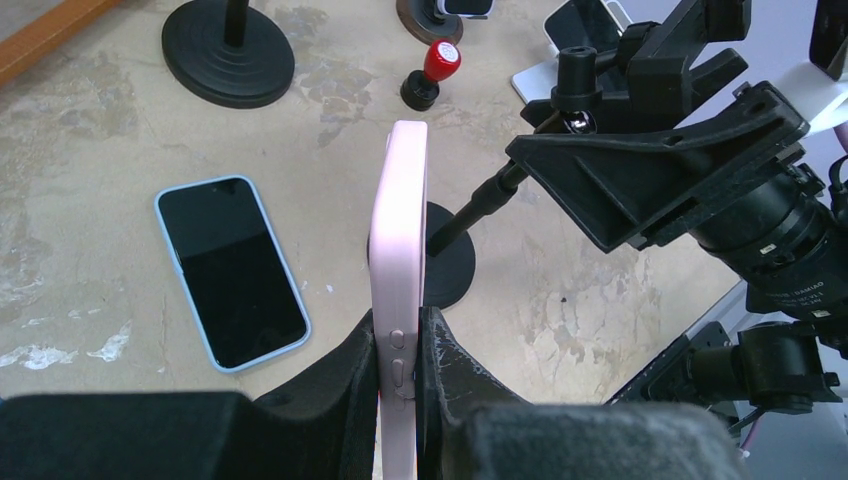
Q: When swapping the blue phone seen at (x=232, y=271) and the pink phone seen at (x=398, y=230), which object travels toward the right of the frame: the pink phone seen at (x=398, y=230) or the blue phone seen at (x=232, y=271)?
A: The blue phone
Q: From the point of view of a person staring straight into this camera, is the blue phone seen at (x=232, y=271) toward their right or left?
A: Right
